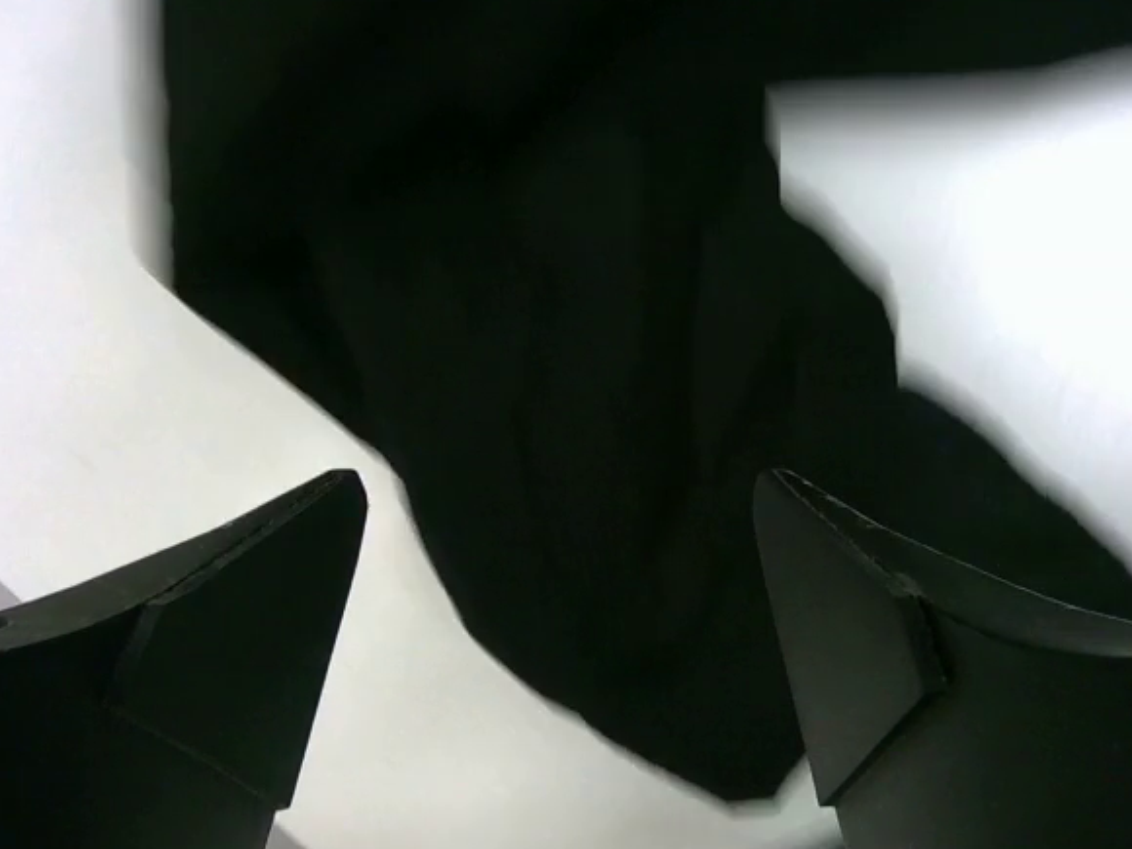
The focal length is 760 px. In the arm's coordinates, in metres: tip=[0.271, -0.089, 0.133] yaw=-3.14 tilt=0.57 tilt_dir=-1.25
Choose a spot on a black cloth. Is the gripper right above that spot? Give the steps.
Black cloth: pixel (557, 276)
Where the gripper would land: (632, 340)
Error right in the image ~ -0.025 m
Error up in the image ~ 0.021 m
Image right, in the arm's axes = (cos(yaw), sin(yaw)) = (cos(-3.14), sin(-3.14)) = (-1.000, -0.002)
Image up, in the arm's axes = (-sin(yaw), cos(yaw)) = (0.002, -1.000)
Move = error right * image right + error up * image up = -0.025 * (-1.000, -0.002) + 0.021 * (0.002, -1.000) = (0.025, -0.021) m
Target = tip + move = (0.271, -0.089) + (0.025, -0.021) = (0.296, -0.110) m
Length of the move = sqrt(0.025**2 + (-0.021)**2) = 0.033 m
Lined up (within 0.02 m)? 0.033 >= 0.02, so no
